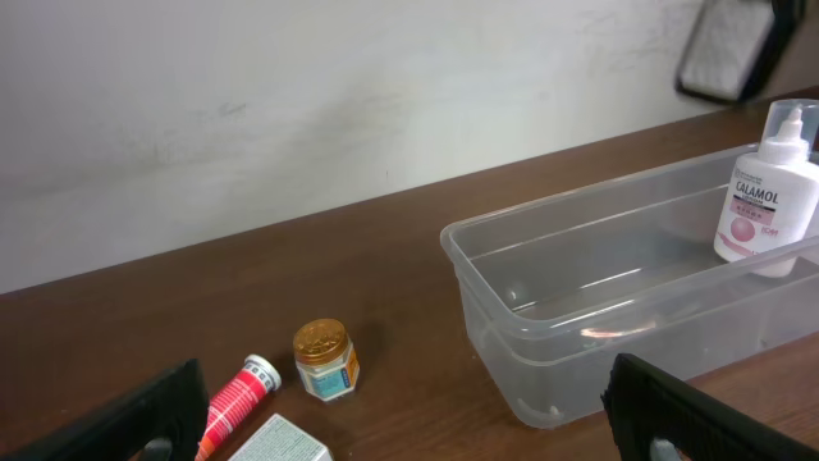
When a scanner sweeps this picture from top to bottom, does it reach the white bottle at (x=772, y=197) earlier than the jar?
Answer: yes
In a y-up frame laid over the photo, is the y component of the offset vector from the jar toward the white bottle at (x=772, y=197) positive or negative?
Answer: positive
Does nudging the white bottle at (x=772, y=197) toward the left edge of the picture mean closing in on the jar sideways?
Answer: yes
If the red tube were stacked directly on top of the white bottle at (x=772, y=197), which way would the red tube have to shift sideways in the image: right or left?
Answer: right
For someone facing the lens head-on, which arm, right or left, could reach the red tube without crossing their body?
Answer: right
